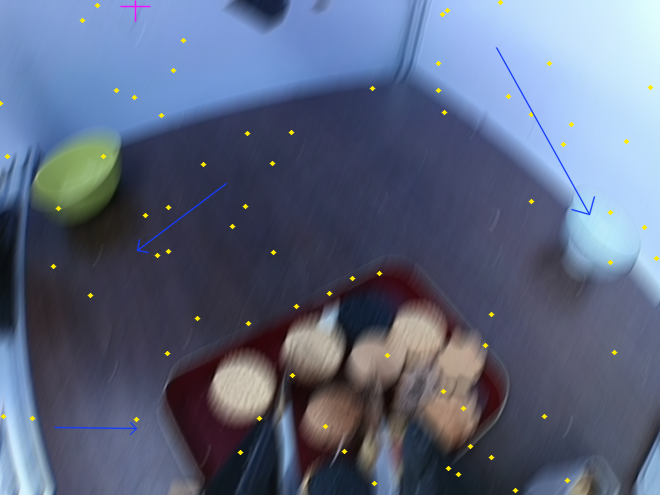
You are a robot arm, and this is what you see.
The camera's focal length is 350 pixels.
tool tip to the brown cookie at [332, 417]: 16.2 cm
